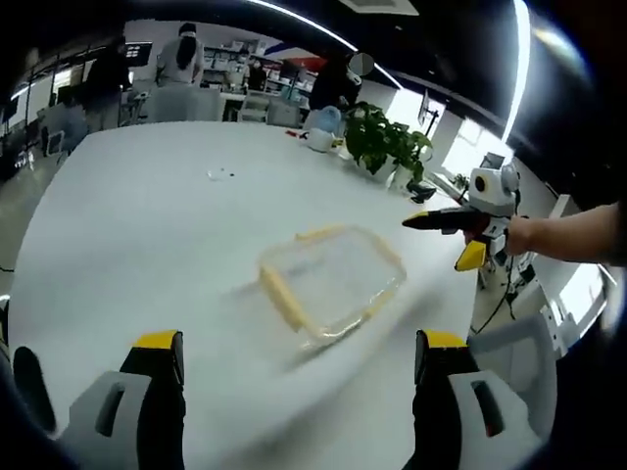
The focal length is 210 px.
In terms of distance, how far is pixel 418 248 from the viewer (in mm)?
452

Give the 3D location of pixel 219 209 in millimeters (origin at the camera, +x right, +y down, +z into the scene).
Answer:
(-150, -48, 325)

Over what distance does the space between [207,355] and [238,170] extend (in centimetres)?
40.8

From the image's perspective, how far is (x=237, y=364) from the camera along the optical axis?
0.160 m

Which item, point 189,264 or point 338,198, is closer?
point 189,264

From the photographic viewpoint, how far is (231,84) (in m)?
2.758

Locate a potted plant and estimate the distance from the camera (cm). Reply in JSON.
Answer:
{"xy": [384, 142], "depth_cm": 63.8}

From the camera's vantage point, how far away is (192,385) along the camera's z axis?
0.126 m

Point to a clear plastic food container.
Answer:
(331, 284)

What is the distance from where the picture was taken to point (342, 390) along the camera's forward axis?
0.167 m

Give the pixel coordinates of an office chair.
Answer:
(509,357)

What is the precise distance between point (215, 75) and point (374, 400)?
5.012 m

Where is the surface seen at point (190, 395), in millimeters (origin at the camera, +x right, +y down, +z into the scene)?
(-103, 136, 118)

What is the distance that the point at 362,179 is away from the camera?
2.336ft

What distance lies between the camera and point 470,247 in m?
0.181

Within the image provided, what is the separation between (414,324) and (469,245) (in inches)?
5.81

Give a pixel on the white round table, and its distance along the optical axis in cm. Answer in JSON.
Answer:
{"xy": [146, 206], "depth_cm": 26.7}

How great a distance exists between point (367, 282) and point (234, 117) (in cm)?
296.4

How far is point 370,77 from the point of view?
4215mm
